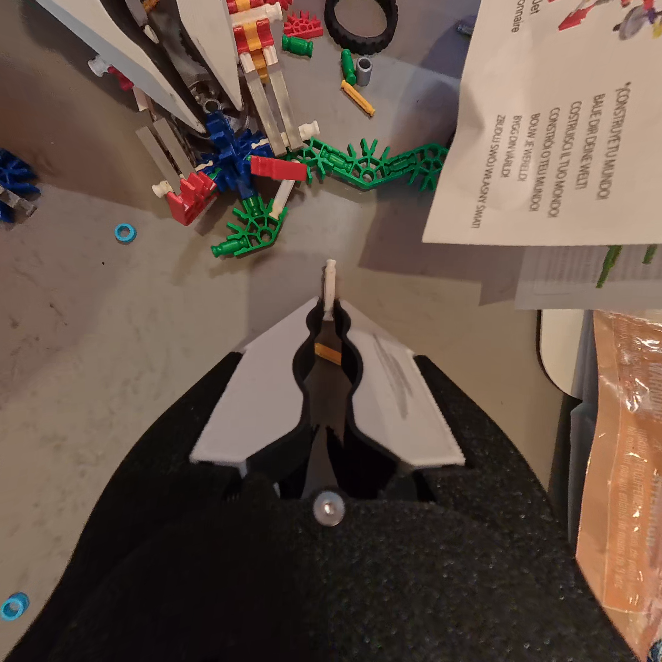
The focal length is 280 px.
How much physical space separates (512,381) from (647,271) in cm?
8.2

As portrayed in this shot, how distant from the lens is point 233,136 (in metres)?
0.128

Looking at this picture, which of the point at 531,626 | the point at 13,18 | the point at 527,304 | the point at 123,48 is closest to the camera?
the point at 531,626

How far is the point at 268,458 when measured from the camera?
0.065 m

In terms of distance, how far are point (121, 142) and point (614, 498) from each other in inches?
12.38

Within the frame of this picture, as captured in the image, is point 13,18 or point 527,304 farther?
point 13,18

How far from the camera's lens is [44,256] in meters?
0.142

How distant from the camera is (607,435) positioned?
141 mm

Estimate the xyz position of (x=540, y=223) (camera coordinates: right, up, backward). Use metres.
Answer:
(0.047, 0.024, -0.062)

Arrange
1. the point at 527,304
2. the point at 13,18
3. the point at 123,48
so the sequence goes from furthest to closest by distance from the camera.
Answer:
1. the point at 13,18
2. the point at 527,304
3. the point at 123,48

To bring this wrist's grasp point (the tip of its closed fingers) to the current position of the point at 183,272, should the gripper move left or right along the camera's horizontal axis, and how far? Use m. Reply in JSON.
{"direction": "left", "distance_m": 0.079}

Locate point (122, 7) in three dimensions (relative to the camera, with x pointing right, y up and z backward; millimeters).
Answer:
(-75, 116, -100)

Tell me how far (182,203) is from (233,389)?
3.34 inches

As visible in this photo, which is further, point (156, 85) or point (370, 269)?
point (370, 269)

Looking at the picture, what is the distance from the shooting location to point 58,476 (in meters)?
0.135

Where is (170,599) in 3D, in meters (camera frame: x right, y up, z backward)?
(-0.024, -0.039, -0.041)

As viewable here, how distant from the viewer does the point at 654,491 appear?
0.140 metres

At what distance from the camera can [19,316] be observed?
13.9cm

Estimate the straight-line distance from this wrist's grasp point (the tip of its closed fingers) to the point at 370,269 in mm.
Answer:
30

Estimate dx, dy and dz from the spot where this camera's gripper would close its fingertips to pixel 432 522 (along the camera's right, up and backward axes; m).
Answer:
(0.018, -0.049, 0.103)

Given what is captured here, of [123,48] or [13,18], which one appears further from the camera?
[13,18]

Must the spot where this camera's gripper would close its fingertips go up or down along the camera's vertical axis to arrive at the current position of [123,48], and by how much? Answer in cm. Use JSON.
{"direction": "up", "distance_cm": 8.4}

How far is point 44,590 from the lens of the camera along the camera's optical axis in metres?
0.130

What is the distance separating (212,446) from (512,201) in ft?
0.301

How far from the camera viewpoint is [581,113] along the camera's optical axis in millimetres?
61

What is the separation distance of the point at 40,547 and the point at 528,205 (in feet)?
0.769

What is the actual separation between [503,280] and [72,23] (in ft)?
0.710
